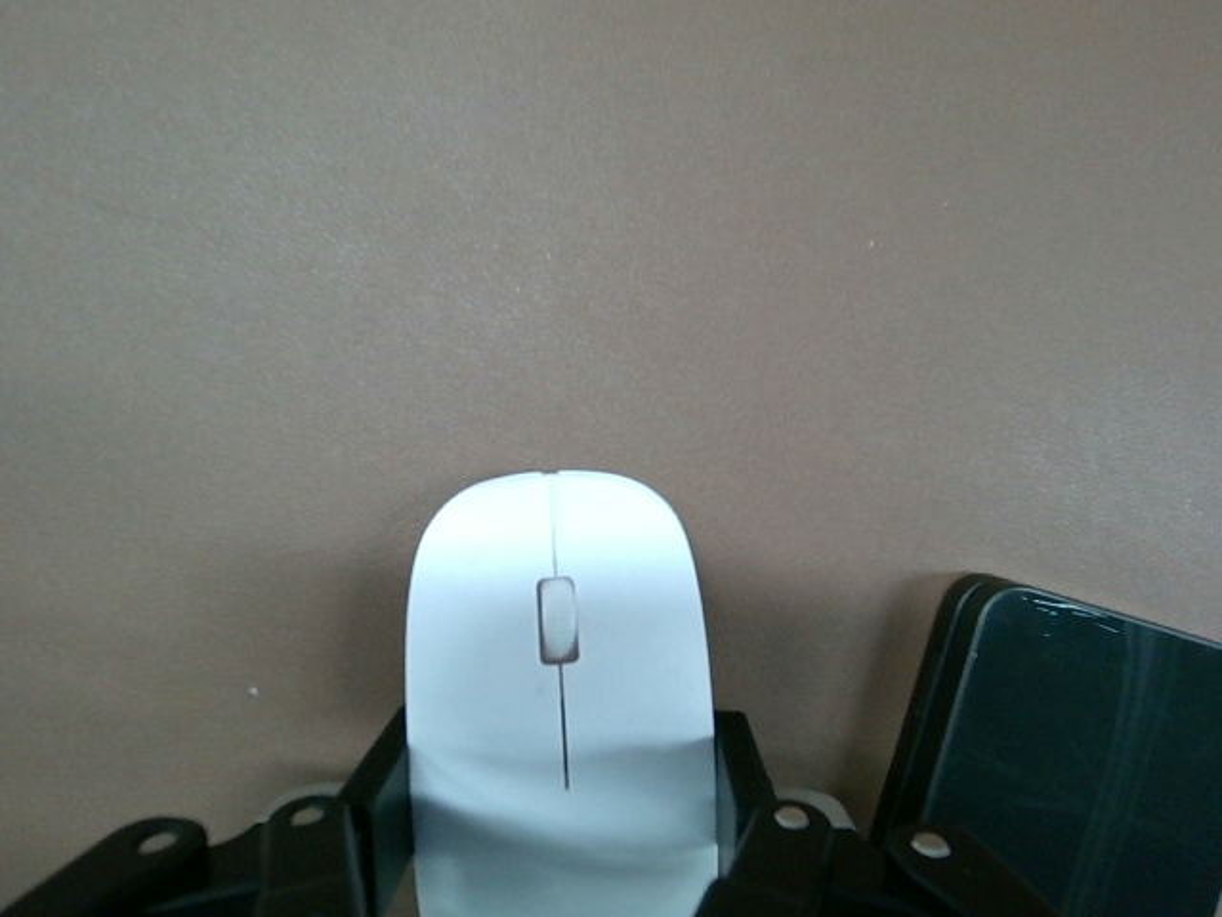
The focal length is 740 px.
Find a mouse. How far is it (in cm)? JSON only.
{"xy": [562, 763], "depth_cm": 13.4}
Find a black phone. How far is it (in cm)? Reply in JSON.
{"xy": [1062, 734], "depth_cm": 16.0}
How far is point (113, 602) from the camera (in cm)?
15.0
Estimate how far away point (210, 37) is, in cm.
14.9
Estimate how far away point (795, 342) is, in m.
0.165
